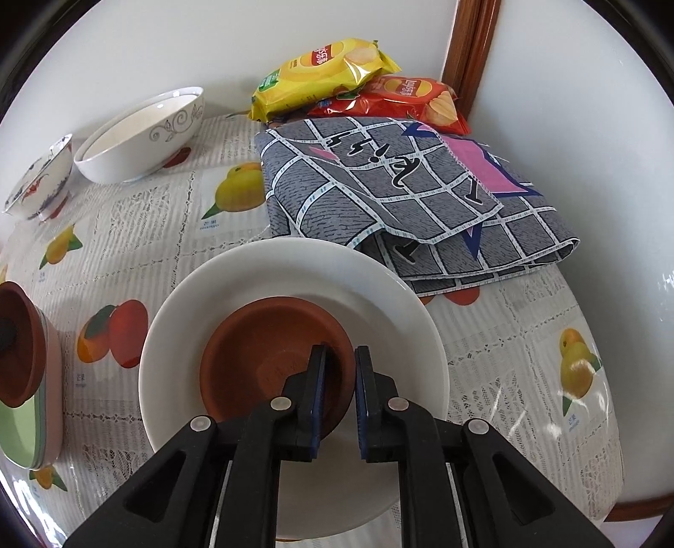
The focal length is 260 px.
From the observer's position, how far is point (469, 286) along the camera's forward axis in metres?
0.175

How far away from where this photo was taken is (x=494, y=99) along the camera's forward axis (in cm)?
33.1

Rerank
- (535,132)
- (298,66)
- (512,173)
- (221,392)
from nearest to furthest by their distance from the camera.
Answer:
(221,392)
(512,173)
(298,66)
(535,132)

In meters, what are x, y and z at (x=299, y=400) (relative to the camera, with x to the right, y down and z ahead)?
(-0.012, 0.041, 0.077)

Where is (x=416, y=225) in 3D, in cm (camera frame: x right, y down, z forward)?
(5.4, -3.4, 17.0)

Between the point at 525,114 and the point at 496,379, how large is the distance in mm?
415

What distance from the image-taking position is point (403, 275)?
0.154 m

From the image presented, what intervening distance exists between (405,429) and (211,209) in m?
0.221

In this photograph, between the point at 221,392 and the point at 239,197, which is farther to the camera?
the point at 239,197

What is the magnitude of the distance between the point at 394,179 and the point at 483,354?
5.89 inches

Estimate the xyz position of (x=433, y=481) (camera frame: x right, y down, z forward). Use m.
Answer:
(0.022, 0.047, 0.042)

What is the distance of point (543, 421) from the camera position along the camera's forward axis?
12.1 cm

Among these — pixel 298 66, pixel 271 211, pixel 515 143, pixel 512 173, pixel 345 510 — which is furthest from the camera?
pixel 515 143

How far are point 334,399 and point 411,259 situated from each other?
0.337 feet

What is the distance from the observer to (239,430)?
0.065m

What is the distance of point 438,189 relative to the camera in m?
0.202

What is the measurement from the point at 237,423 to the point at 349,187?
13.3 centimetres

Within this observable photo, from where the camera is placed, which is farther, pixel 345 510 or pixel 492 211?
pixel 492 211

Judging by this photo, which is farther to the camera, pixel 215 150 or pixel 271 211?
pixel 215 150

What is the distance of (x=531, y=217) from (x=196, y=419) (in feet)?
0.871

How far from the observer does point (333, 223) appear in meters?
0.128

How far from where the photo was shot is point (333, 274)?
0.118 m

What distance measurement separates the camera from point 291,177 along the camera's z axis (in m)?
0.157
